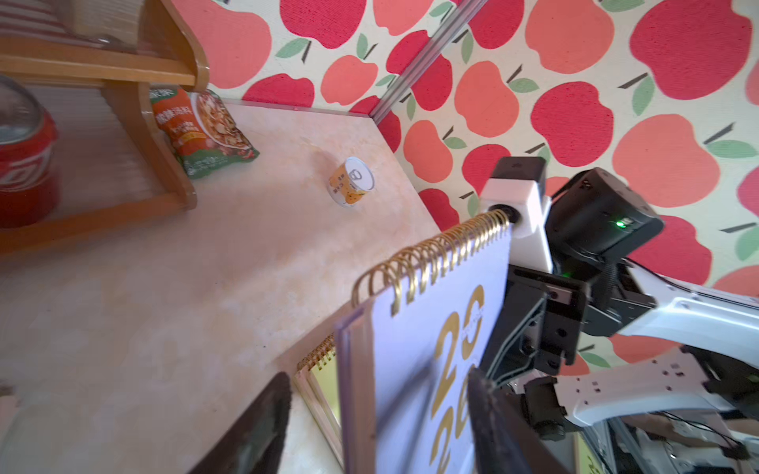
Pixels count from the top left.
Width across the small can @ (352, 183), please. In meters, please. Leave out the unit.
0.093
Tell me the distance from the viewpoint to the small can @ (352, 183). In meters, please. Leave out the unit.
0.495
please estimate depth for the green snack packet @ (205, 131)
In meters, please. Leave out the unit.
0.368
